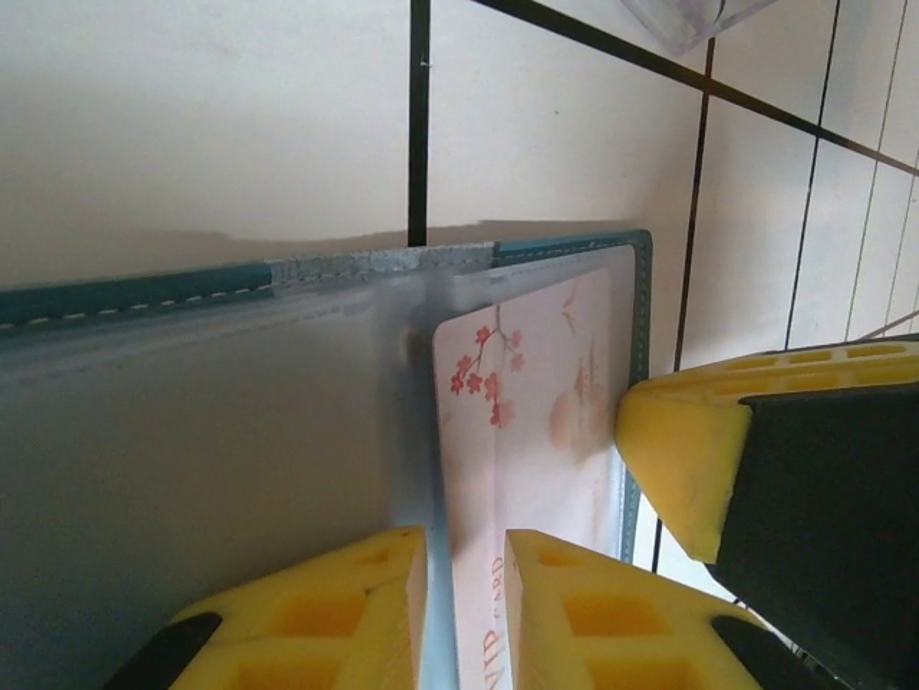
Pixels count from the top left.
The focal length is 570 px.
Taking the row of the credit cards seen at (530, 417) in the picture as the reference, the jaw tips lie below it.
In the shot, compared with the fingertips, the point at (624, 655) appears lower.
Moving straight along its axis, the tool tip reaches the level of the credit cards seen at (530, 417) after 2.7 centimeters.
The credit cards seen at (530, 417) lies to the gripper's right.
